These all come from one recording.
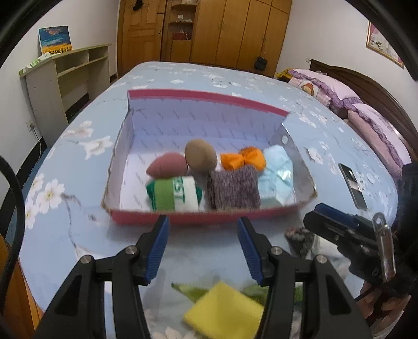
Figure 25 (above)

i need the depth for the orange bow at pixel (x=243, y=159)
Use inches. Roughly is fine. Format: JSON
{"value_in": 9}

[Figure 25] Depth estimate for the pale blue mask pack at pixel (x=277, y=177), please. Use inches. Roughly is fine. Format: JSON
{"value_in": 9}

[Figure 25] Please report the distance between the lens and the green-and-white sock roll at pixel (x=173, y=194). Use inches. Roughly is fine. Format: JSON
{"value_in": 7}

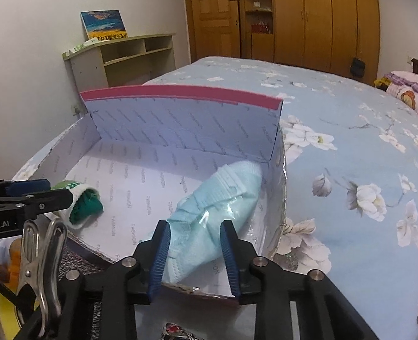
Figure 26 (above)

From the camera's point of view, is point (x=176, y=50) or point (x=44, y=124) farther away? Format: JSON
{"value": "point (x=176, y=50)"}

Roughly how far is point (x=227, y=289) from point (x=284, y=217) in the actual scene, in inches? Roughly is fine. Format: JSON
{"value_in": 3}

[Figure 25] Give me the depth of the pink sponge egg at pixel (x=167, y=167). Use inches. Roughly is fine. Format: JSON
{"value_in": 8}

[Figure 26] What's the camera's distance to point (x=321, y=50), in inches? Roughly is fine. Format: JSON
{"value_in": 74}

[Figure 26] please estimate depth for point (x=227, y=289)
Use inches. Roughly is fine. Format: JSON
{"value_in": 5}

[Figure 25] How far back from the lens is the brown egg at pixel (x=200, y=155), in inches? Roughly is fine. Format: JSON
{"value_in": 8}

